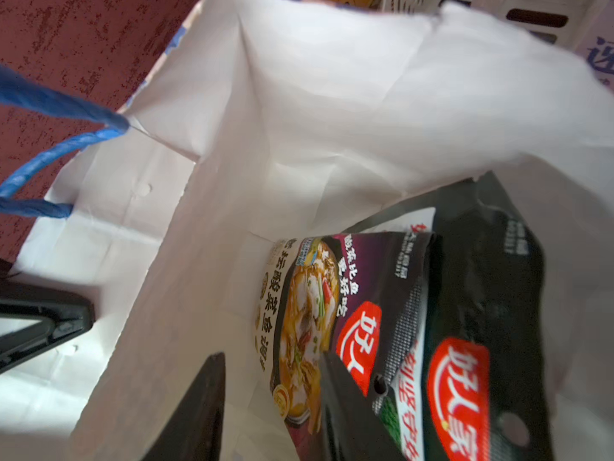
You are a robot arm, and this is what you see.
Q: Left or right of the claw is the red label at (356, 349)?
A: right
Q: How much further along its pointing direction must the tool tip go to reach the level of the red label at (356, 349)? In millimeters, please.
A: 47
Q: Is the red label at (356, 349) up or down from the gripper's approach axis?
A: down
